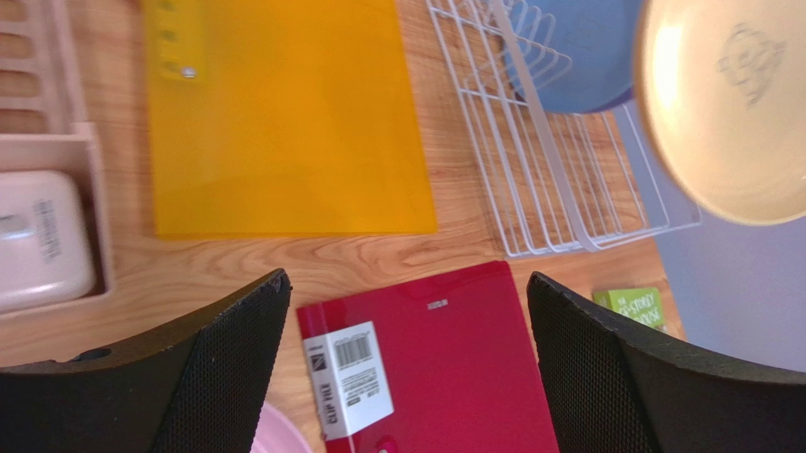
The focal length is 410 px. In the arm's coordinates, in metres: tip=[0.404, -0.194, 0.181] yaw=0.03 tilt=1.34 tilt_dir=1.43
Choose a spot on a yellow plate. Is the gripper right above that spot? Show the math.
Yellow plate: at (720, 55)
Going straight down, the gripper lands at: (265, 336)
Offset right in the picture ~ 0.173 m
Offset up in the picture ~ 0.153 m
Picture right, in the arm's axes = (cos(yaw), sin(yaw)) = (cos(0.03), sin(0.03)) = (1.000, 0.030)
Picture up, in the arm's axes = (-sin(yaw), cos(yaw)) = (-0.030, 1.000)
Move = offset right * picture right + offset up * picture up = 0.173 * (1.000, 0.030) + 0.153 * (-0.030, 1.000) = (0.168, 0.158) m
Goal = tip + move = (0.404, -0.194) + (0.168, 0.158) = (0.572, -0.036) m
Distance to move = sqrt(0.168**2 + 0.158**2) = 0.231 m
Lined up (within 0.02 m)? 0.231 >= 0.02, so no
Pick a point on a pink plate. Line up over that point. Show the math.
Pink plate: at (275, 425)
Going straight down, the gripper lands at: (265, 336)
Offset right in the picture ~ 0.013 m
Offset up in the picture ~ -0.054 m
Picture right, in the arm's axes = (cos(yaw), sin(yaw)) = (cos(0.03), sin(0.03)) = (1.000, 0.030)
Picture up, in the arm's axes = (-sin(yaw), cos(yaw)) = (-0.030, 1.000)
Move = offset right * picture right + offset up * picture up = 0.013 * (1.000, 0.030) + (-0.054) * (-0.030, 1.000) = (0.015, -0.054) m
Goal = tip + move = (0.404, -0.194) + (0.015, -0.054) = (0.419, -0.248) m
Distance to move = sqrt(0.015**2 + (-0.054)**2) = 0.056 m
Lined up before moving (within 0.02 m)? 0.056 >= 0.02, so no
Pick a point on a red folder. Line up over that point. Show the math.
Red folder: at (454, 338)
Going straight down, the gripper lands at: (265, 336)
Offset right in the picture ~ 0.172 m
Offset up in the picture ~ 0.015 m
Picture right, in the arm's axes = (cos(yaw), sin(yaw)) = (cos(0.03), sin(0.03)) = (1.000, 0.030)
Picture up, in the arm's axes = (-sin(yaw), cos(yaw)) = (-0.030, 1.000)
Move = offset right * picture right + offset up * picture up = 0.172 * (1.000, 0.030) + 0.015 * (-0.030, 1.000) = (0.172, 0.020) m
Goal = tip + move = (0.404, -0.194) + (0.172, 0.020) = (0.576, -0.174) m
Distance to move = sqrt(0.172**2 + 0.020**2) = 0.173 m
Lined up before moving (within 0.02 m)? 0.173 >= 0.02, so no
